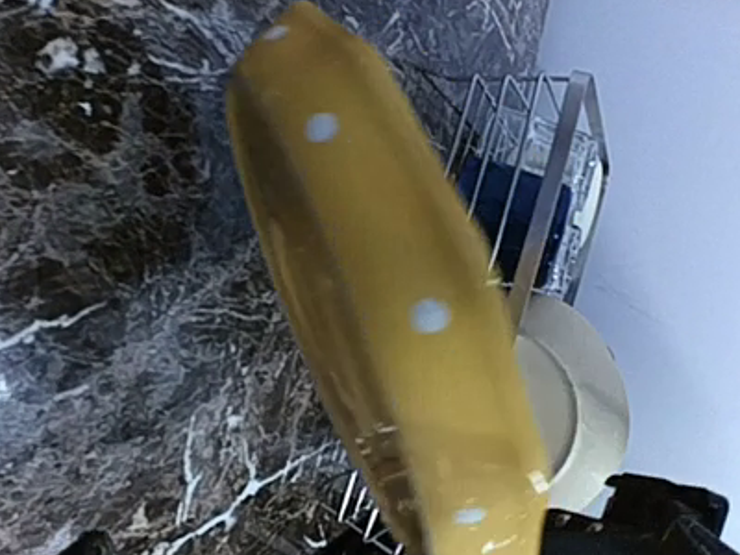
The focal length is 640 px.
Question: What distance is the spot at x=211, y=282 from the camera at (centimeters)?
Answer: 29.5 cm

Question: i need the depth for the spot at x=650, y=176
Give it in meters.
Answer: 0.724 m

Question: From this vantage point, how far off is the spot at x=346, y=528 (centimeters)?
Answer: 57.2 cm

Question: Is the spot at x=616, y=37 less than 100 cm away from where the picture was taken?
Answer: yes

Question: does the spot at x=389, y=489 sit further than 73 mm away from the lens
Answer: yes

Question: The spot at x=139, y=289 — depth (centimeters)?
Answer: 25.2 cm

